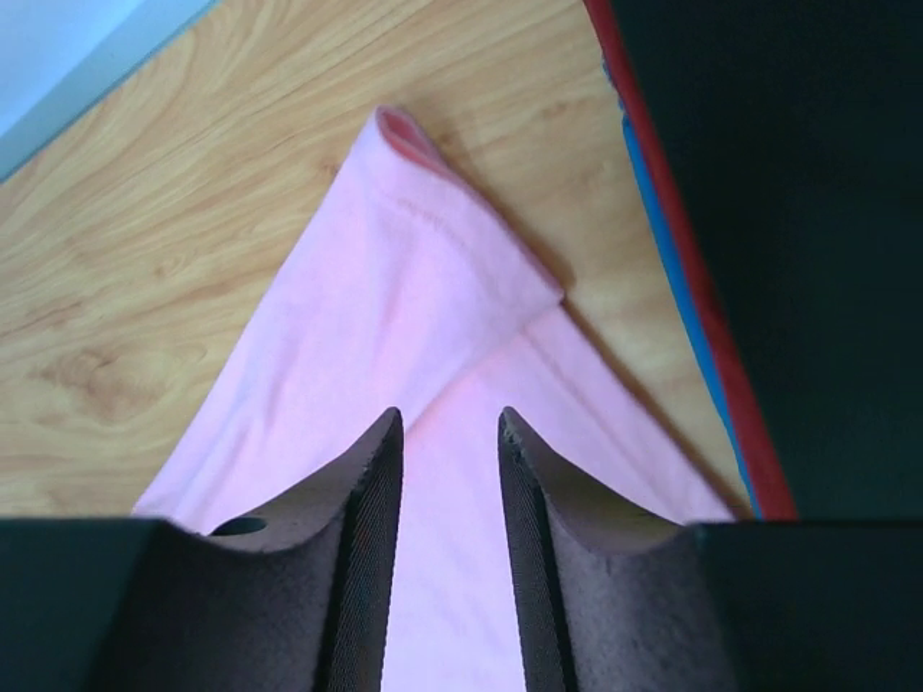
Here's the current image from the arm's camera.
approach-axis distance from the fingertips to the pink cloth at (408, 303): 0.090m.
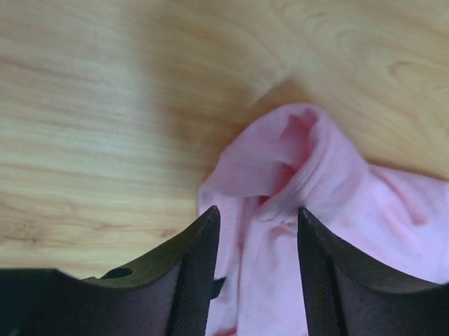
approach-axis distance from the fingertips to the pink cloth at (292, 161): 0.017m.
